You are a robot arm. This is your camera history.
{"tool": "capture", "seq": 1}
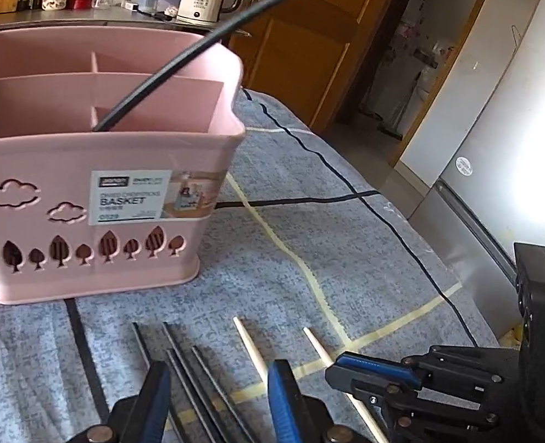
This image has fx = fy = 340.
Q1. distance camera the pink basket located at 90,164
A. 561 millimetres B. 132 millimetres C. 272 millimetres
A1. B

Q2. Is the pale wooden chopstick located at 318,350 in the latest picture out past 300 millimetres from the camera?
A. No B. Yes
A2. A

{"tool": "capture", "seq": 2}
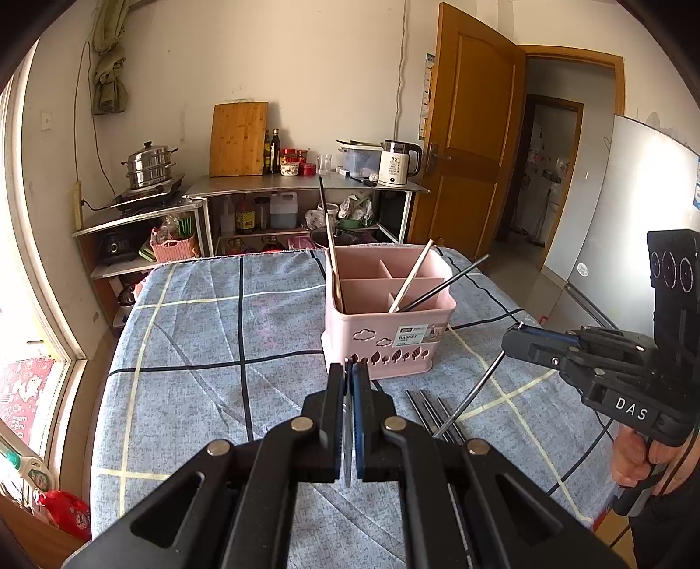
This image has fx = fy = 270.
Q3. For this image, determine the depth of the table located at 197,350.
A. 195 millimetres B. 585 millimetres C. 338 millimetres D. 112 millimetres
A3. C

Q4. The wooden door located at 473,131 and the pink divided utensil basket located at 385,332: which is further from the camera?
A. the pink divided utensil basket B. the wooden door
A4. B

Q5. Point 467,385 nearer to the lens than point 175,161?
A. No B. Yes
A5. B

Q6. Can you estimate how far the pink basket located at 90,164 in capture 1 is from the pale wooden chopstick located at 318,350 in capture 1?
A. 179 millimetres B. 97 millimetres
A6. A

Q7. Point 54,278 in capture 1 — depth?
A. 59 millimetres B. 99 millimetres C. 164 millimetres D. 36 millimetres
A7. C

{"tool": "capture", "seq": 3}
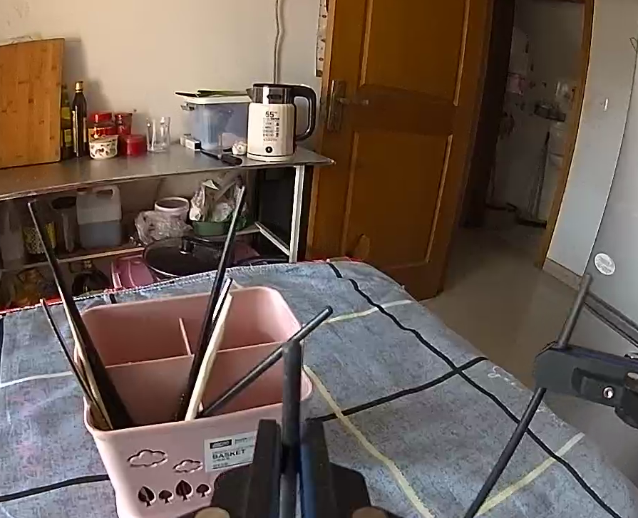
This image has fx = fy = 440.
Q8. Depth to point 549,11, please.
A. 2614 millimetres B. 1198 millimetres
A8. A

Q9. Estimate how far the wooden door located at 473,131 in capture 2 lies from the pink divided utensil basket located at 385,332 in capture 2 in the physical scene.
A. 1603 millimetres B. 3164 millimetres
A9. A

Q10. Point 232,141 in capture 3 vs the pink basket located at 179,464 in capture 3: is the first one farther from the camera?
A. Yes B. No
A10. A

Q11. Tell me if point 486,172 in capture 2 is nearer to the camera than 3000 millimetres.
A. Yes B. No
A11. A

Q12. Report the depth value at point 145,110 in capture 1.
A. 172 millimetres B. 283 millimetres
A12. A

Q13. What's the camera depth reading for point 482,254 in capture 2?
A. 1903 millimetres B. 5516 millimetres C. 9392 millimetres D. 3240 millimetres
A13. A

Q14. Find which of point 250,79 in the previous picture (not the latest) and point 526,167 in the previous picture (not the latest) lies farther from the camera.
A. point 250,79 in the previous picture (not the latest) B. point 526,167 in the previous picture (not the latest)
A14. B

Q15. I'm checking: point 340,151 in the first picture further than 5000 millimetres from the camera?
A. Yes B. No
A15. B

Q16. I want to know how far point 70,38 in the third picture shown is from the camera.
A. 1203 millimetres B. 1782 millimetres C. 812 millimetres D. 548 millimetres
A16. A

